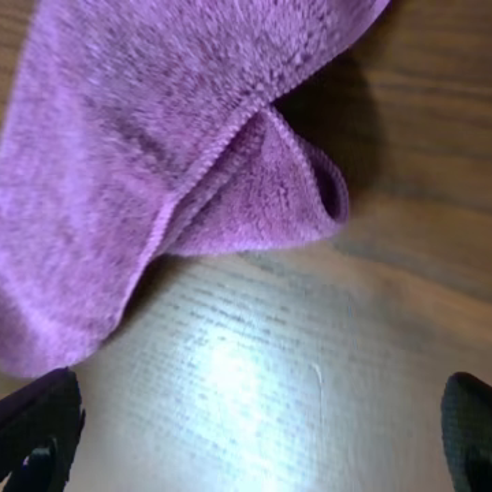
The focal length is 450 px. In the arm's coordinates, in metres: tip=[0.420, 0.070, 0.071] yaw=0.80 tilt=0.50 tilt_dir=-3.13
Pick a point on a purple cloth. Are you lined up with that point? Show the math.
Purple cloth: at (156, 164)
Spot straight below the gripper: (336, 317)
Error right in the image ≈ -0.049 m
Error up in the image ≈ 0.056 m
Image right, in the arm's axes = (cos(yaw), sin(yaw)) = (cos(0.80), sin(0.80)) = (0.697, 0.717)
Image up, in the arm's axes = (-sin(yaw), cos(yaw)) = (-0.717, 0.697)
Move = error right × image right + error up × image up = -0.049 × (0.697, 0.717) + 0.056 × (-0.717, 0.697) = (-0.074, 0.004) m
Target = tip + move = (0.420, 0.070) + (-0.074, 0.004) = (0.346, 0.074) m
Length of the move = √((-0.074)² + 0.004²) = 0.074 m
Lined up (within 0.02 m)? 0.074 ≥ 0.02, so no
